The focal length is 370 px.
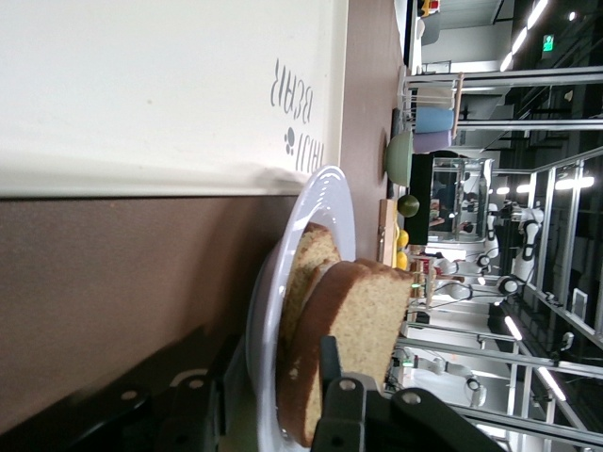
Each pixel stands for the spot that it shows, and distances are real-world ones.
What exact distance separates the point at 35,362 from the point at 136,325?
0.116 ft

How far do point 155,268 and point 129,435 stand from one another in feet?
0.181

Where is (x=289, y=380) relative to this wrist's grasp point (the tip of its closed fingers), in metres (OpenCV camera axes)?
(0.003, 0.013, 0.018)

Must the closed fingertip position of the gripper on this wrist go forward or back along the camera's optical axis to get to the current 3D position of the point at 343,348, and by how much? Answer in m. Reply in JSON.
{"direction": "forward", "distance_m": 0.035}

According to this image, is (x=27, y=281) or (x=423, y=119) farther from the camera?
(x=423, y=119)

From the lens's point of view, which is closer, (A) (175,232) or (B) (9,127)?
(B) (9,127)

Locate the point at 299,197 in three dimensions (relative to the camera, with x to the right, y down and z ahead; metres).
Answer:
(-0.003, -0.017, 0.191)

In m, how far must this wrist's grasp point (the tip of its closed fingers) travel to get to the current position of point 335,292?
0.048

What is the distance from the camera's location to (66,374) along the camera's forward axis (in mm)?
103

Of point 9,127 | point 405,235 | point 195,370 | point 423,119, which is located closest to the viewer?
point 9,127

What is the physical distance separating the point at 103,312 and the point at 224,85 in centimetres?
11.2

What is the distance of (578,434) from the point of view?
1.190 m

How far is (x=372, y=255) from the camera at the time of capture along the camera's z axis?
784 millimetres

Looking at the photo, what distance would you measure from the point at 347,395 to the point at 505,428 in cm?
148.6

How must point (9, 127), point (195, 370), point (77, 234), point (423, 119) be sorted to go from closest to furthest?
point (9, 127) → point (77, 234) → point (195, 370) → point (423, 119)

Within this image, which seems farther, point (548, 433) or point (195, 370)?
point (548, 433)

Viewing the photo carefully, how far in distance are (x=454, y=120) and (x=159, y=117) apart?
1120 mm

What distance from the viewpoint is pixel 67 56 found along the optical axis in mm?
95

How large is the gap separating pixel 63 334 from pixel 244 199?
4.51 inches

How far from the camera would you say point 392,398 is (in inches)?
4.59

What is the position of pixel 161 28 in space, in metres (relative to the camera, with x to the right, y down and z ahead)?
(-0.051, -0.071, 0.128)

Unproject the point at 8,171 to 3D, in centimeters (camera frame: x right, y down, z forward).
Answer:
(-6.7, -1.3, 8.2)

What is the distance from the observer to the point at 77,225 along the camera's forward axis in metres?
0.104

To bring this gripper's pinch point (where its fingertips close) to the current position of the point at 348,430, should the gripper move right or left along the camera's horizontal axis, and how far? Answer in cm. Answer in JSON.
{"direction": "right", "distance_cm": 2.1}

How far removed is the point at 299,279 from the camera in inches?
8.43

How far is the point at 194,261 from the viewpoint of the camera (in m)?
0.160

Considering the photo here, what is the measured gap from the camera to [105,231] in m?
0.113
